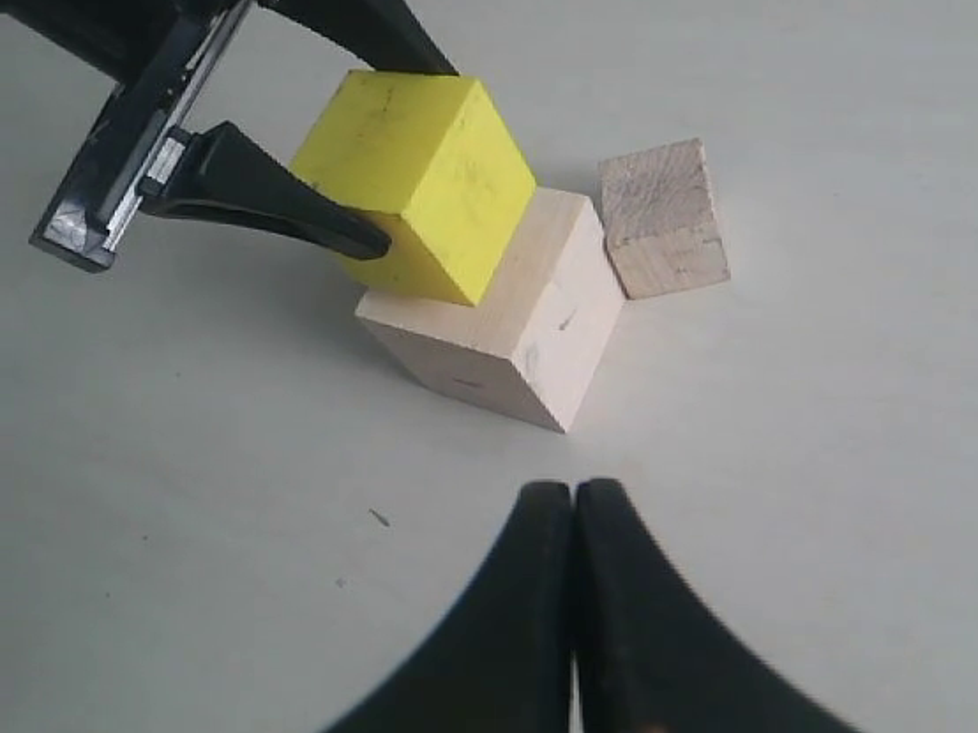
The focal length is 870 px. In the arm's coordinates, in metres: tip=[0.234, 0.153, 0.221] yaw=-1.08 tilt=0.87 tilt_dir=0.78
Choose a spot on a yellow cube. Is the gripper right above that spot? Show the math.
Yellow cube: at (433, 179)
Spot straight below the gripper: (759, 674)
Error right in the image: about -0.080 m
Error up in the image: about 0.146 m
Image right, in the arm's axes = (cos(yaw), sin(yaw)) = (cos(-1.08), sin(-1.08)) = (0.471, -0.882)
Image up, in the arm's axes = (-sin(yaw), cos(yaw)) = (0.882, 0.471)
Move = error right * image right + error up * image up = -0.080 * (0.471, -0.882) + 0.146 * (0.882, 0.471) = (0.091, 0.139) m
Target = tip + move = (0.234, 0.153) + (0.091, 0.139) = (0.325, 0.292) m
Length of the move = sqrt(0.091^2 + 0.139^2) = 0.166 m
Lined up (within 0.02 m)? 0.166 >= 0.02, so no
